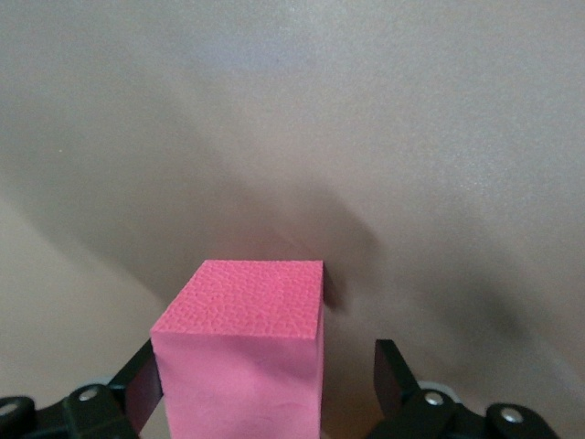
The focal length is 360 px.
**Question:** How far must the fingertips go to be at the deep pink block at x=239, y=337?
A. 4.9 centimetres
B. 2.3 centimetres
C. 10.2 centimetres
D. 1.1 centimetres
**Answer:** A.

